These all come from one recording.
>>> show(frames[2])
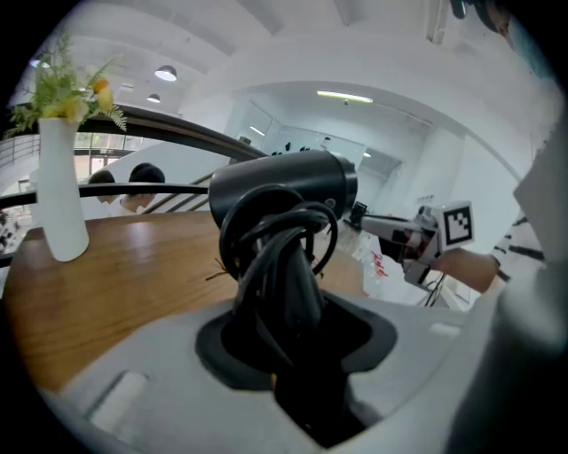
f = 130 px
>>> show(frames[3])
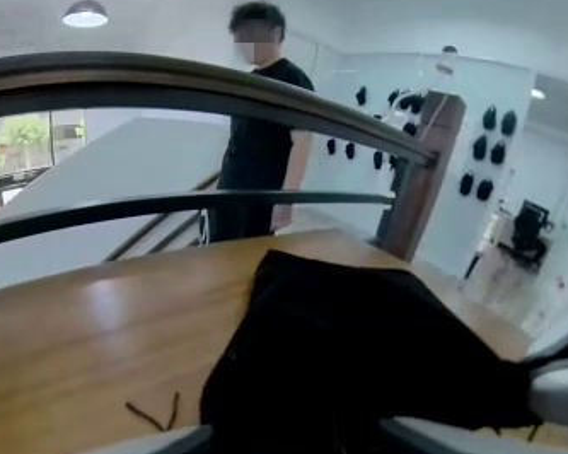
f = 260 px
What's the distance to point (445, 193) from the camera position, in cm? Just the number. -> 294.9
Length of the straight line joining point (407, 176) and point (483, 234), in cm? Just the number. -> 255.5
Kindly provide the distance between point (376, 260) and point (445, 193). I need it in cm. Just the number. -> 307.2
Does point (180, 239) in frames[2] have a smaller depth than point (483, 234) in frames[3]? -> yes
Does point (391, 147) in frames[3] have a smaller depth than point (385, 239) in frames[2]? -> no
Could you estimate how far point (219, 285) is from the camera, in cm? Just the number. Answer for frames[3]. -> 33.6
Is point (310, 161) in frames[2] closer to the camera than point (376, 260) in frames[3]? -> yes
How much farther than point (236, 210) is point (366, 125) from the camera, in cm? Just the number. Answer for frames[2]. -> 256.8
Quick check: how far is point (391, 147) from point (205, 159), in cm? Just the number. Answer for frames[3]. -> 153.6
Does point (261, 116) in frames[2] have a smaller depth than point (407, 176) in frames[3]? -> no
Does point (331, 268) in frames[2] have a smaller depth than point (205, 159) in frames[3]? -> yes
